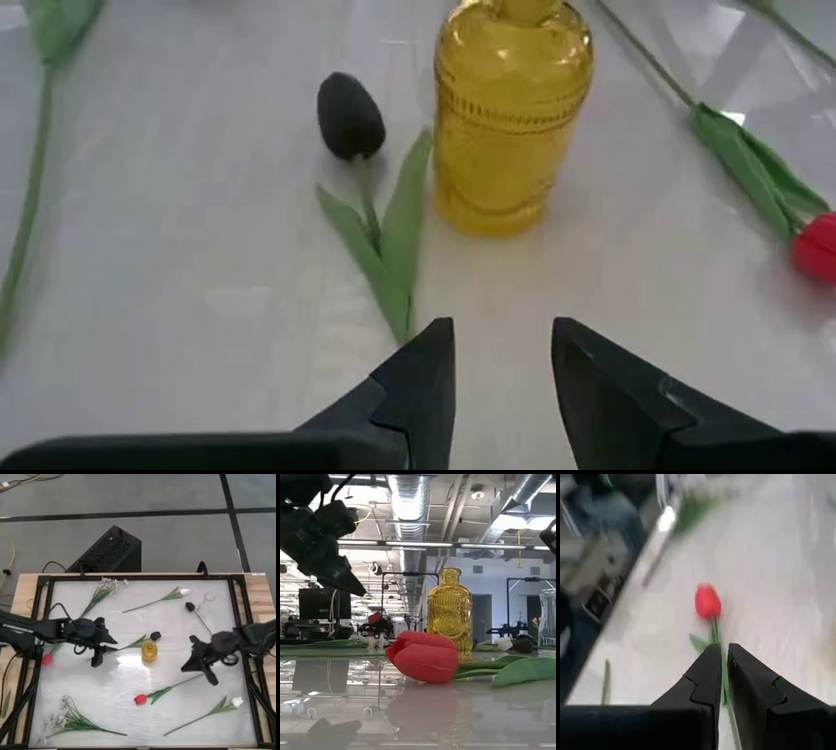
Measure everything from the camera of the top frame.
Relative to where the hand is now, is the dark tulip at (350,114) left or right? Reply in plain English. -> Relative to my fingers, the dark tulip at (350,114) is on my left.
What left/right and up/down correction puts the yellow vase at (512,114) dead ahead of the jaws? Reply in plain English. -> For a straight-on approach to the yellow vase at (512,114), shift the end effector 1.0 cm to the right and 4.8 cm up.
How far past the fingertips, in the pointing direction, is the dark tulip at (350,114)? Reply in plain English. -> For the fingertips to be even with the dark tulip at (350,114), the arm must advance 16.0 cm.
